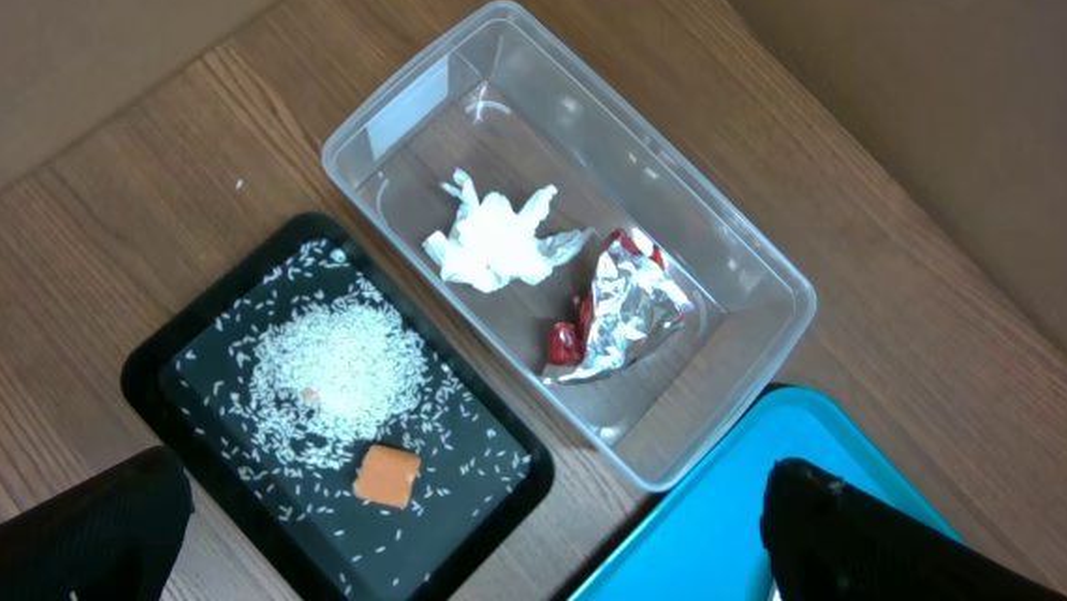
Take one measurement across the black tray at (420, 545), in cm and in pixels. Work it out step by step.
Actual size: about 19.8 cm
Opposite edges: (237, 523), (441, 336)
Size in pixels = sqrt((441 - 237)^2 + (523 - 336)^2) = 277 px
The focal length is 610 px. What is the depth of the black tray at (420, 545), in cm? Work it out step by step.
Depth = focal length * actual size / size in pixels = 610 * 19.8 / 277 = 43.6 cm
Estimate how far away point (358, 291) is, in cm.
47.7
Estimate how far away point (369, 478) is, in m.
0.430
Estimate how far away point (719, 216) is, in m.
0.431
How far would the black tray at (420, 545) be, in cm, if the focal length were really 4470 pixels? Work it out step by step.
Depth = focal length * actual size / size in pixels = 4470 * 19.8 / 277 = 319.5 cm
